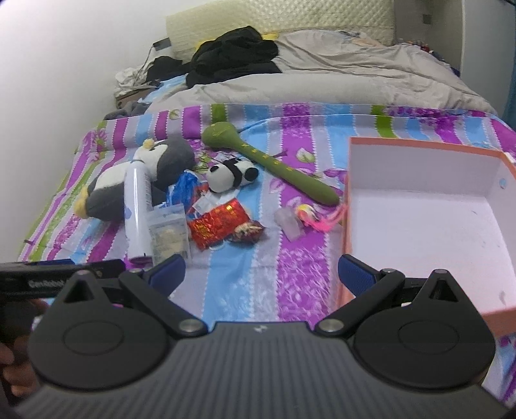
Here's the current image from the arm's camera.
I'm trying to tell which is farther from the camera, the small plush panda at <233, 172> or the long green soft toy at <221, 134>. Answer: the long green soft toy
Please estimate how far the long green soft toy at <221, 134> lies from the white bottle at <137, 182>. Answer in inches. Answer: 10.7 in
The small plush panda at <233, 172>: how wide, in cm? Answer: 6.0 cm
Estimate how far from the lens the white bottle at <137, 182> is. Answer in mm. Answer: 437 mm
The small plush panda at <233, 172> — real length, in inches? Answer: 4.0 in
